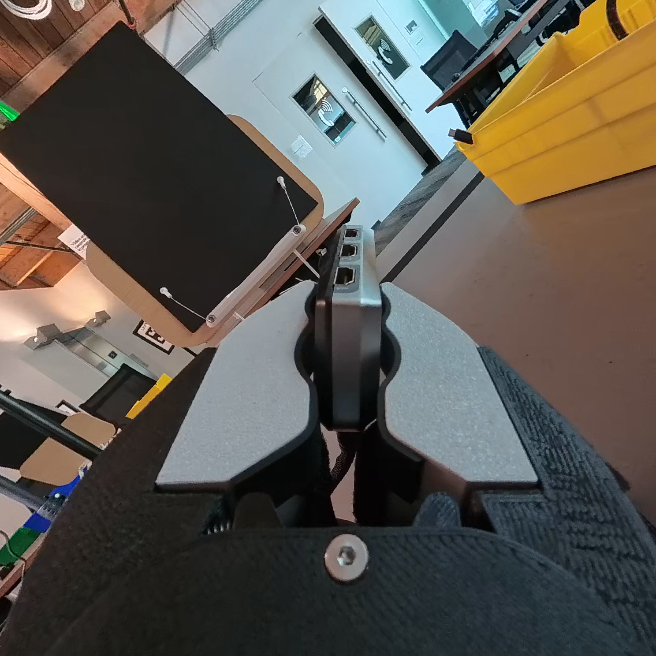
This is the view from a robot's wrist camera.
Operator: Next, the distance between the spot at (x=176, y=431) and the spot at (x=386, y=40). Use cm. Format: JSON
Robot: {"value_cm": 597.3}
Operator: Estimate depth: the spot at (x=344, y=436). Use cm. Format: JSON
Robot: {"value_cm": 11.2}
Operator: How long would a straight line from the spot at (x=634, y=366) to the spot at (x=161, y=34) be? Use cm. Format: JSON
Robot: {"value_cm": 553.4}
Operator: I'm wondering how far the spot at (x=250, y=499) is from the spot at (x=344, y=436). Use cm. Format: JSON
Robot: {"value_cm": 5.4}
